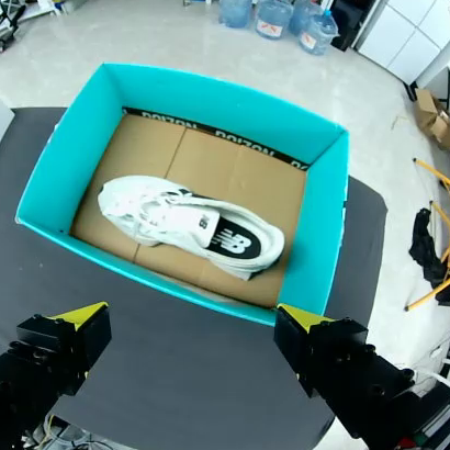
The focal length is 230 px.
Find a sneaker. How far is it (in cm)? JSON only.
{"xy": [154, 211], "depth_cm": 31.2}
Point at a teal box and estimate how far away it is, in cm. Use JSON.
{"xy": [234, 109], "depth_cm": 32.9}
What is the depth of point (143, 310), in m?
0.373
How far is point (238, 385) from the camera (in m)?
0.345
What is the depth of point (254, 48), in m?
1.441
